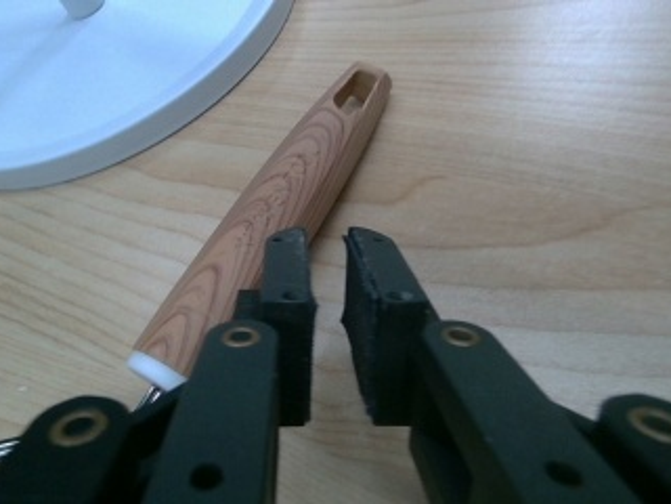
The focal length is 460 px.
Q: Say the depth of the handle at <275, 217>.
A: The distance between the lens and the handle at <275, 217> is 10.9 centimetres.
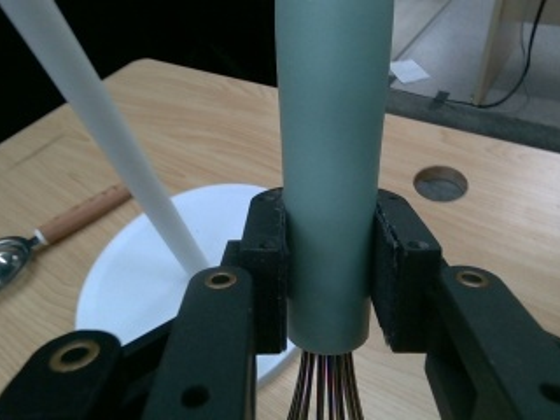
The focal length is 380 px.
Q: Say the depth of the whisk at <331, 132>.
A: The distance between the lens and the whisk at <331, 132> is 7.9 centimetres.
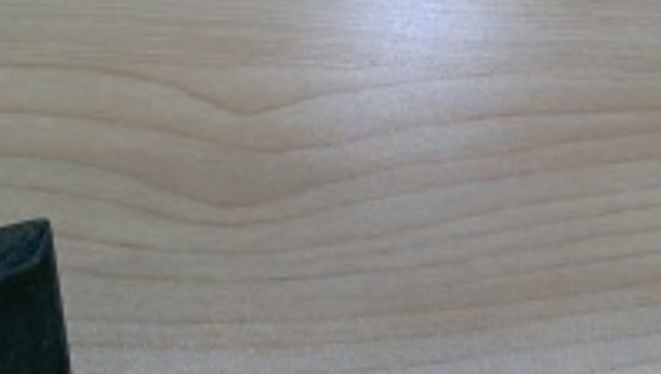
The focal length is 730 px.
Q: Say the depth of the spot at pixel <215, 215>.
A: The distance between the lens and the spot at pixel <215, 215> is 13.9 centimetres.
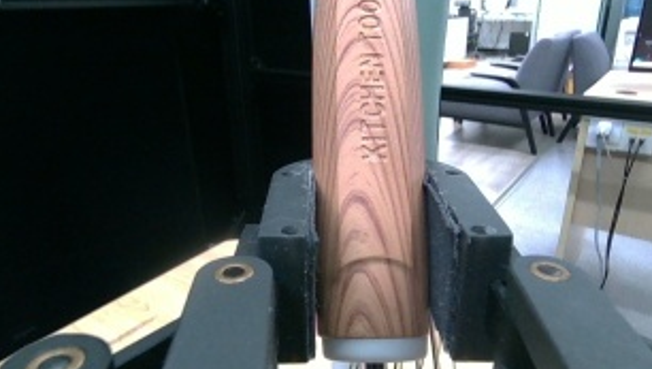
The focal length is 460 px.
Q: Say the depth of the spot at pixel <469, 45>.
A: The distance between the lens and the spot at pixel <469, 45> is 515.8 centimetres.
